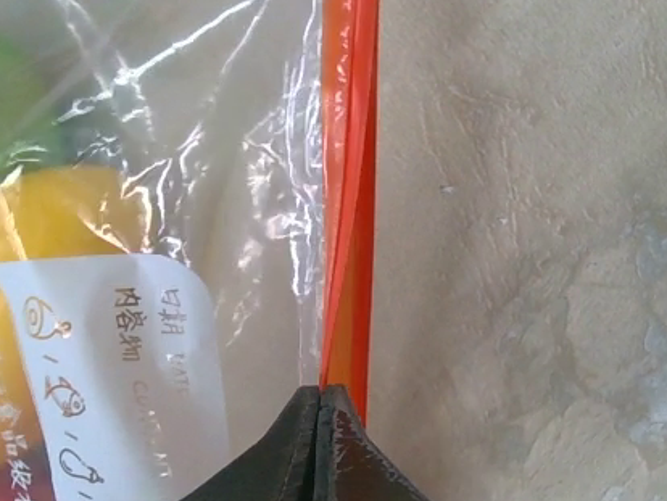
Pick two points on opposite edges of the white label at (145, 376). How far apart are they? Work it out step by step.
True size ≈ 5.5 cm
Opposite edges: (31, 391), (218, 367)
Size in pixels = √((218 - 31)² + (391 - 367)²) = 189 px
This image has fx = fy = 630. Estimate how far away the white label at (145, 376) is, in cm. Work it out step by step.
Distance = focal length × true size / size in pixels = 630 × 5.5 / 189 = 18.3 cm
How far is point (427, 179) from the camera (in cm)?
20.0
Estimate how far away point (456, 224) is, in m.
0.198
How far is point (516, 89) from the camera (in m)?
0.189
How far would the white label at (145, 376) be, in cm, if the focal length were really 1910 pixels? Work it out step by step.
Distance = focal length × true size / size in pixels = 1910 × 5.5 / 189 = 55.6 cm
